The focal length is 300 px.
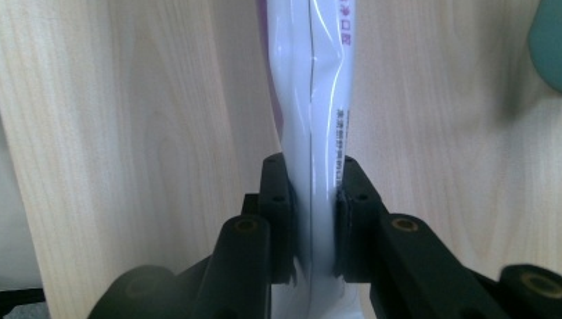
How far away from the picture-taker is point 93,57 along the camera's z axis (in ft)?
0.469

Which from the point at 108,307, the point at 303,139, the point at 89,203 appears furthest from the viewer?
the point at 89,203

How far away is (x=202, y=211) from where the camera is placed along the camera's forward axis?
0.157m

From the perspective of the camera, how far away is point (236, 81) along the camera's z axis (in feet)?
0.497

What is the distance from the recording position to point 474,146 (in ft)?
0.551

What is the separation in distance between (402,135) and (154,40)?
0.446 feet

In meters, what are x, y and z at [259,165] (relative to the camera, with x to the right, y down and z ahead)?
(-0.011, 0.003, 0.158)

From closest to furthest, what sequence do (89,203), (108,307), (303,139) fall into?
(108,307) < (303,139) < (89,203)

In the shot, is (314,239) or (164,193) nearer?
(314,239)

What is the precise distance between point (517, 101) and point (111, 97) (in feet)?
0.708

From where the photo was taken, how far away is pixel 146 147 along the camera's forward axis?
0.150 m

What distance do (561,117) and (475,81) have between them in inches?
2.26

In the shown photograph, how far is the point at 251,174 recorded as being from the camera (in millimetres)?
158

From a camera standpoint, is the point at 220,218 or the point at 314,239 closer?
the point at 314,239

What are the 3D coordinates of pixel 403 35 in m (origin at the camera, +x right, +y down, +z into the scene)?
(0.064, -0.065, 0.157)

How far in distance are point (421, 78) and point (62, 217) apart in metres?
0.198

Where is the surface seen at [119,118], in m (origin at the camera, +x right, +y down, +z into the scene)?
(-0.079, -0.020, 0.147)

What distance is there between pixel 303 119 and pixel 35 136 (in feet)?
0.467

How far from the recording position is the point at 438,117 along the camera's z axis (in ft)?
0.538

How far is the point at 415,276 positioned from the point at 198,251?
12.8cm

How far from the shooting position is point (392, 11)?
155 millimetres

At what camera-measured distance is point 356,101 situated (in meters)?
0.159

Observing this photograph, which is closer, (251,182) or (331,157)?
(331,157)
